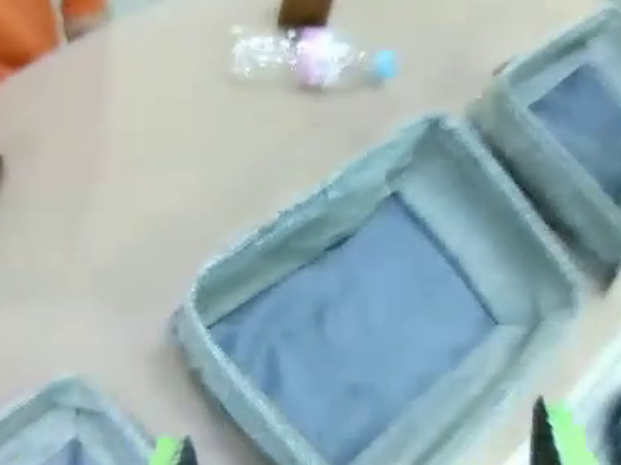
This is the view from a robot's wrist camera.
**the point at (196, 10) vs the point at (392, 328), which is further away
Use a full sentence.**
Of the pair the point at (196, 10) and the point at (392, 328), the one farther out is the point at (196, 10).

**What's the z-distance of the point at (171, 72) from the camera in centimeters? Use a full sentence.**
The depth at the point at (171, 72) is 59.9 centimeters.

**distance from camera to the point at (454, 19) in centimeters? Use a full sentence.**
From where the picture was taken, the point at (454, 19) is about 70.9 centimeters away.

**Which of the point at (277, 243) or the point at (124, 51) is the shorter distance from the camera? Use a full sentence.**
Between the point at (277, 243) and the point at (124, 51), the one more in the foreground is the point at (277, 243).

